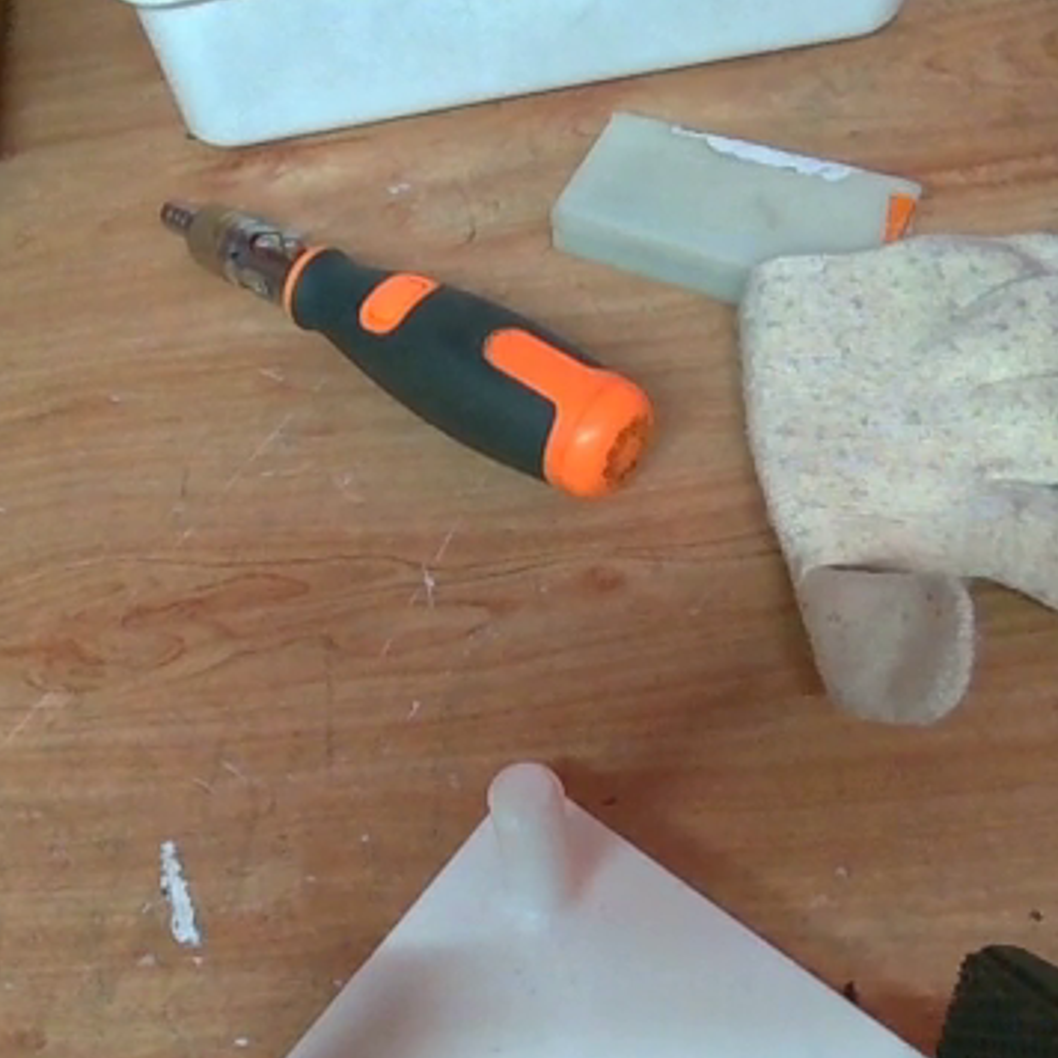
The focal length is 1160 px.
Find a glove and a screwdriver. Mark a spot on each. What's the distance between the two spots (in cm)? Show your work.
Glove: pixel (949, 399), depth ≈ 29.3 cm
Screwdriver: pixel (500, 384), depth ≈ 30.0 cm
Difference across the image ≈ 11.4 cm
Depth difference = 30.0 − 29.3 = 0.7 cm
Straight-line distance = √(difference across the image² + depth difference²) = √(11.4² + 0.7²) = 11.4 cm
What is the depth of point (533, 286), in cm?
36.1
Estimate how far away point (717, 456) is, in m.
0.320
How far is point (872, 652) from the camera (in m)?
0.250
